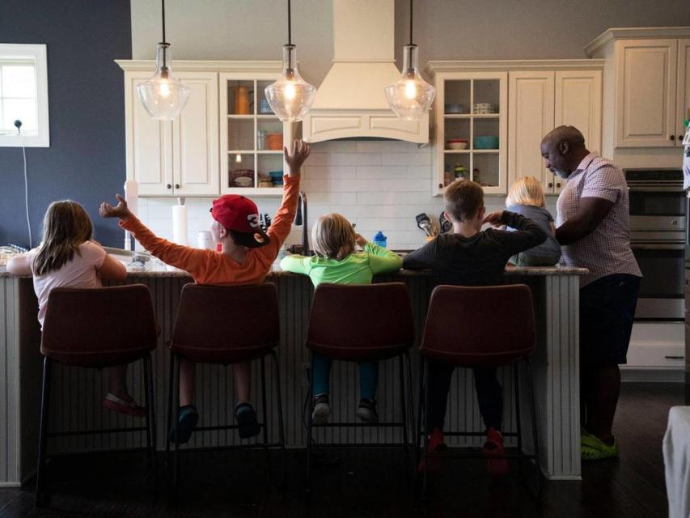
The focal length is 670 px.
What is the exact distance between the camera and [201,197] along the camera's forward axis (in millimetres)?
5169

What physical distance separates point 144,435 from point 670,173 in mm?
3784

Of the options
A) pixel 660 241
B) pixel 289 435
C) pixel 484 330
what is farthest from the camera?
pixel 660 241

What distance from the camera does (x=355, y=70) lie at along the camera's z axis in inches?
190

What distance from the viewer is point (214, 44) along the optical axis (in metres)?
5.20

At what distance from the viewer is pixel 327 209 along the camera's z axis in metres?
5.28

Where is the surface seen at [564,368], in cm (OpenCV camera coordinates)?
(89, 45, 274)

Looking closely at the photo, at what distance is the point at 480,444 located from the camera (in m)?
3.10

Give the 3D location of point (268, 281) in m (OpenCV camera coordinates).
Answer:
(-0.33, 0.10, 2.92)

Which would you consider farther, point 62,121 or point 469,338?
point 62,121

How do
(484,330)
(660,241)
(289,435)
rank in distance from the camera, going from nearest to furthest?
1. (484,330)
2. (289,435)
3. (660,241)

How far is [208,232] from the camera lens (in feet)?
11.7

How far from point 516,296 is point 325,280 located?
0.74m

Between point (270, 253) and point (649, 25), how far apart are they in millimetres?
4072

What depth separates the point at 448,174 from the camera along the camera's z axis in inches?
200

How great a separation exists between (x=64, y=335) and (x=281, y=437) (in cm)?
88

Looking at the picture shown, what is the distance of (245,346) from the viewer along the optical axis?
2497 millimetres

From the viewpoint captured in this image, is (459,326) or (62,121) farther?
(62,121)

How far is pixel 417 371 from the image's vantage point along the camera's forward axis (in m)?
3.06

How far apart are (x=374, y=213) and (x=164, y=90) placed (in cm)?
245

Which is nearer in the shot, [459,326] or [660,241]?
[459,326]

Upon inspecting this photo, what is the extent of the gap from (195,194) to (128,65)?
1038 mm

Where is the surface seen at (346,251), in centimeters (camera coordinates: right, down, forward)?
(1, -3, 265)
